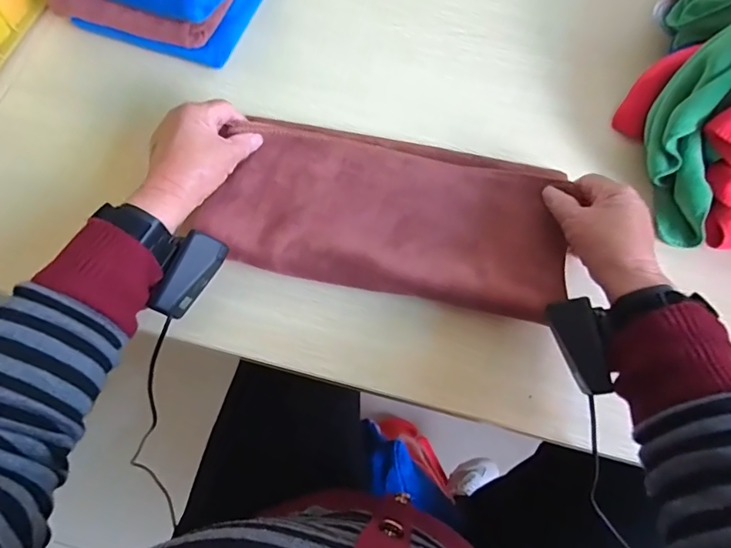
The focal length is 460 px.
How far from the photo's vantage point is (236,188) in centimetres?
43.1

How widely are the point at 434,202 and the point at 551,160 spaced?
0.141m

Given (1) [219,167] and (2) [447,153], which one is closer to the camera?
(1) [219,167]

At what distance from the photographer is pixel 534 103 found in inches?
19.75

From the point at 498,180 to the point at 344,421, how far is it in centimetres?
32.3

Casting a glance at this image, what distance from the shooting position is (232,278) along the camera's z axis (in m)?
0.407

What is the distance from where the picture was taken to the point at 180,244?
1.184 feet

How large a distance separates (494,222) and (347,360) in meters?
0.184

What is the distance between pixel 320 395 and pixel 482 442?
1.971ft

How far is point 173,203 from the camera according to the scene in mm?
359

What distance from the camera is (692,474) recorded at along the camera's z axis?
258 millimetres

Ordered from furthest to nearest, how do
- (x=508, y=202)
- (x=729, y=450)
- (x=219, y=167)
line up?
(x=508, y=202) > (x=219, y=167) > (x=729, y=450)

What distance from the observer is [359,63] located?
1.693 ft

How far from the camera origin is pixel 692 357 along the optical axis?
0.905 feet

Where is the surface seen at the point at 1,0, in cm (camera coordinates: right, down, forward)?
(-38.8, -29.2, 49.0)

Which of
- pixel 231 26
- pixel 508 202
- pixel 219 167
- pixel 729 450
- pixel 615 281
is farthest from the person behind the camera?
pixel 231 26

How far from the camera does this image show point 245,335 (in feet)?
1.290

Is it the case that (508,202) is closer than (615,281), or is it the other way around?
(615,281)

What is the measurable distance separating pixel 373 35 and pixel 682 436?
48.4 cm

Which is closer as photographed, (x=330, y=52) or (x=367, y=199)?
(x=367, y=199)

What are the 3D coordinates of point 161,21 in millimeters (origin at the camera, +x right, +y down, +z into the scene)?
(-203, -251, 457)

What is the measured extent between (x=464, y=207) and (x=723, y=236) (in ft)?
0.767

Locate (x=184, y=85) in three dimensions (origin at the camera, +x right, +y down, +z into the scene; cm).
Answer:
(-21.3, -22.2, 54.1)
